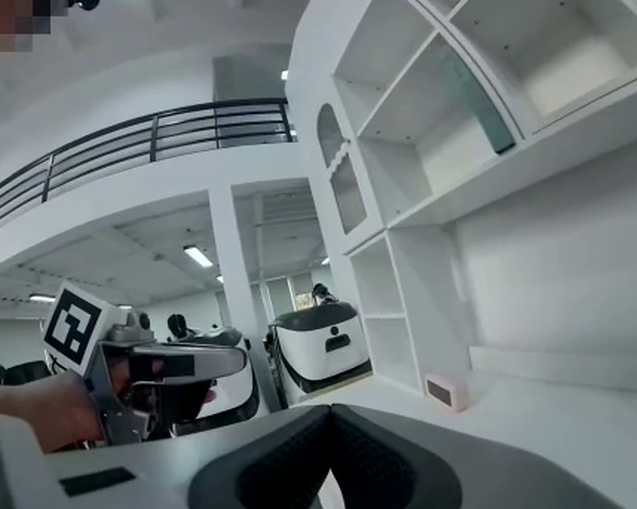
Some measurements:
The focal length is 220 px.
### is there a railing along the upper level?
yes, a dark railing runs along the upper level.

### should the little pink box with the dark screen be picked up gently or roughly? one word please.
gently

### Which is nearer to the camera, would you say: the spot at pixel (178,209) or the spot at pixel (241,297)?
The spot at pixel (241,297) is in front.

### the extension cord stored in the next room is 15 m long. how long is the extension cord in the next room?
15 m

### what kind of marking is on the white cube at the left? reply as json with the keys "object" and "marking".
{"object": "white cube", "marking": "black and white square fiducial pattern"}

